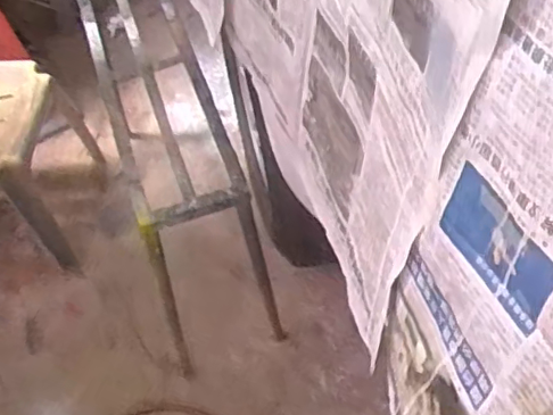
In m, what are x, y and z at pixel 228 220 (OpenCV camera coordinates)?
(-0.133, 0.034, 1.817)

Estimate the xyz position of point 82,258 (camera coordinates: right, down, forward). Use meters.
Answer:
(-0.541, 0.143, 1.823)

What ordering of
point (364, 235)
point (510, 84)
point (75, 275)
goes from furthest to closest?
point (75, 275) → point (364, 235) → point (510, 84)

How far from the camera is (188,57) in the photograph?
1466 millimetres

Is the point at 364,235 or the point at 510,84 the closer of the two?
the point at 510,84

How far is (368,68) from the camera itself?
23.10 inches

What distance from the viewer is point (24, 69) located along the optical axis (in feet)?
5.523

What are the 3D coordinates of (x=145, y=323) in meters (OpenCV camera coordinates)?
(-0.340, 0.300, 1.704)

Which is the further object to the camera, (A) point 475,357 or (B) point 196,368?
(B) point 196,368

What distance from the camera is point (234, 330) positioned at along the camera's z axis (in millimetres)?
1696

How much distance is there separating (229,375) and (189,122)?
2.899 feet

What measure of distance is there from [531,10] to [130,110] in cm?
185.7

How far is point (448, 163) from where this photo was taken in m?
0.441

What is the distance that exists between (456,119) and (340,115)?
283mm

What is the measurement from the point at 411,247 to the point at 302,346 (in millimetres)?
1180

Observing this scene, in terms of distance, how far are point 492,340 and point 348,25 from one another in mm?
318

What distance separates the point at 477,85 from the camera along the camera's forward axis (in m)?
0.395

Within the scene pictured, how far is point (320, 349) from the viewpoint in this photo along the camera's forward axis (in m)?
1.647

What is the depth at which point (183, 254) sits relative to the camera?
1780 mm

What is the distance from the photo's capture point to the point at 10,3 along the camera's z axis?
2244 millimetres

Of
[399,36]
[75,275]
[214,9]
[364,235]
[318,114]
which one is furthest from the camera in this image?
[75,275]

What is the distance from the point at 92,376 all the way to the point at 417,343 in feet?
4.170

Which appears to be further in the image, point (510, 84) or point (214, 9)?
point (214, 9)
